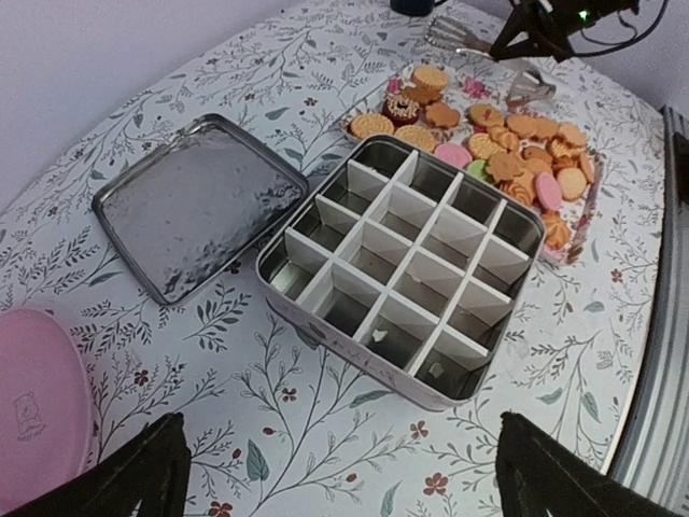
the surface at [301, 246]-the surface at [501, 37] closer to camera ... The surface at [301, 246]
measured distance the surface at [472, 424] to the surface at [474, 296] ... 4.0 in
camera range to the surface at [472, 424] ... 10.1 in
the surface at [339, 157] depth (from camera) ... 15.1 in
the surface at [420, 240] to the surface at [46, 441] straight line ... 14.6 in
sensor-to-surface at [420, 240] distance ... 10.8 in
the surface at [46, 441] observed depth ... 8.8 in
